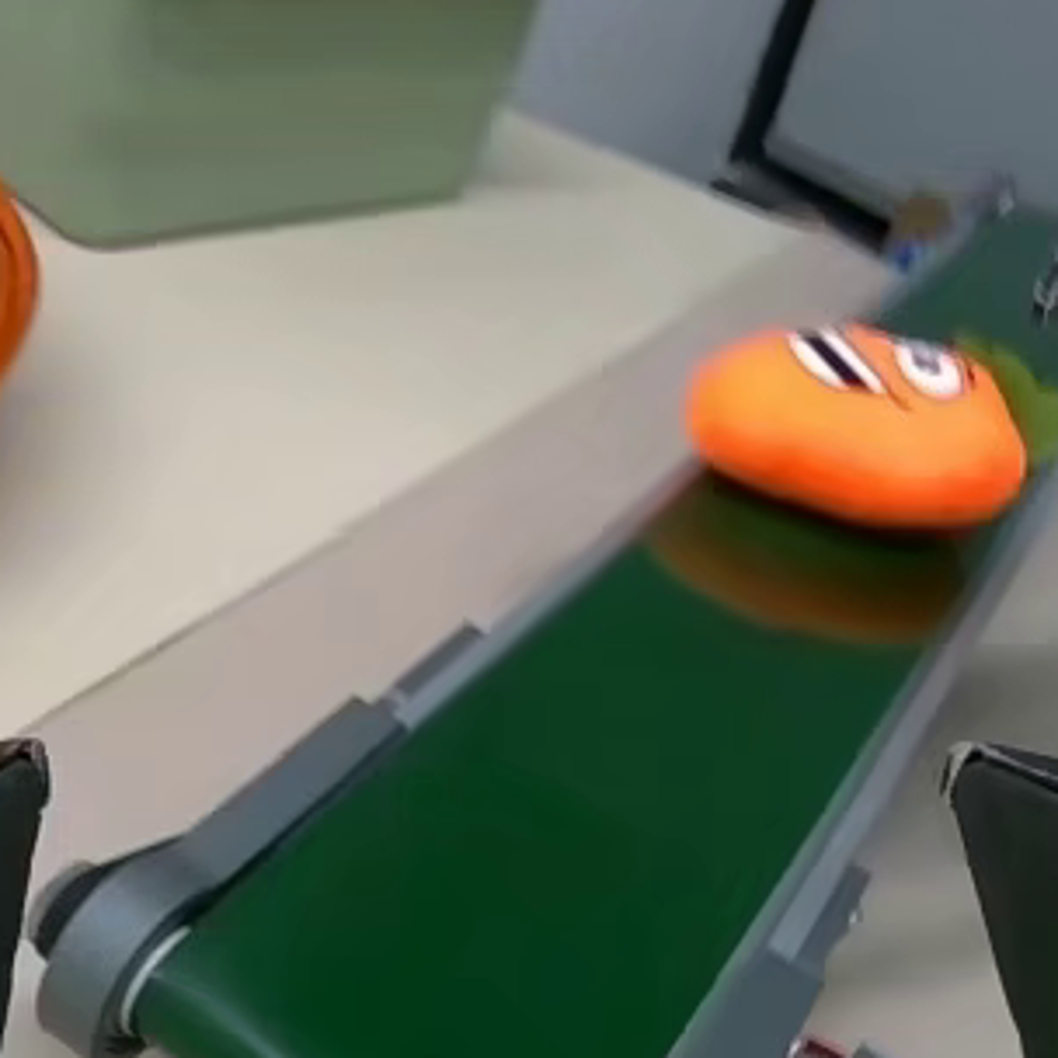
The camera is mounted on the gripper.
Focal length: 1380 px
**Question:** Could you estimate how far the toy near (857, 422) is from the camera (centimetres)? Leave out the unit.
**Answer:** 36.0

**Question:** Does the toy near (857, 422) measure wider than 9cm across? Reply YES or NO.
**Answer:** NO

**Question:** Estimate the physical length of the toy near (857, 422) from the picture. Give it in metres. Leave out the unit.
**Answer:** 0.093

